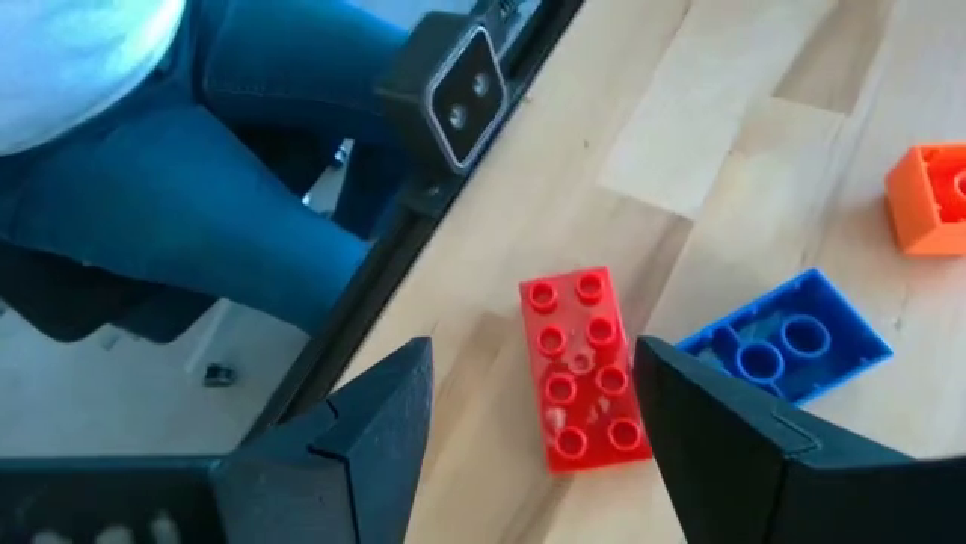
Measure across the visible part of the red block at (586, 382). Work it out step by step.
True size ≈ 6.3 cm
Edges: (567, 273), (601, 468)
Size in pixels = sqrt((601 - 567)^2 + (468 - 273)^2) = 198 px
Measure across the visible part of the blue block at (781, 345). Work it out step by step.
True size ≈ 3.1 cm
Edges: (756, 300), (811, 397)
Size in pixels = sqrt((811 - 756)^2 + (397 - 300)^2) = 112 px
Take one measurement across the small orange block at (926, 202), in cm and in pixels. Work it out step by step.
True size ≈ 3.7 cm
Edges: (926, 144), (926, 256)
Size in pixels = 256 - 144 = 112 px
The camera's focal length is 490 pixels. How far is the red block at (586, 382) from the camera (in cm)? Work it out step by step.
Distance = focal length * true size / size in pixels = 490 * 6.3 / 198 = 15.6 cm
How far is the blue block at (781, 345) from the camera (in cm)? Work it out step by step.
Distance = focal length * true size / size in pixels = 490 * 3.1 / 112 = 13.6 cm
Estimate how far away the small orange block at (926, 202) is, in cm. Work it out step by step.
Distance = focal length * true size / size in pixels = 490 * 3.7 / 112 = 16.2 cm
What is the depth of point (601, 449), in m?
0.145
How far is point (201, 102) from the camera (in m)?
0.494
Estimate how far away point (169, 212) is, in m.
0.436
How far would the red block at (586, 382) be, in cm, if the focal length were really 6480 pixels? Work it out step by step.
Distance = focal length * true size / size in pixels = 6480 * 6.3 / 198 = 206.2 cm
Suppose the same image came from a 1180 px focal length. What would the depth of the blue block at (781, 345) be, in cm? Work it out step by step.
Distance = focal length * true size / size in pixels = 1180 * 3.1 / 112 = 32.7 cm
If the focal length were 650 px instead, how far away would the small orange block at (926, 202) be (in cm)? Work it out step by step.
Distance = focal length * true size / size in pixels = 650 * 3.7 / 112 = 21.5 cm
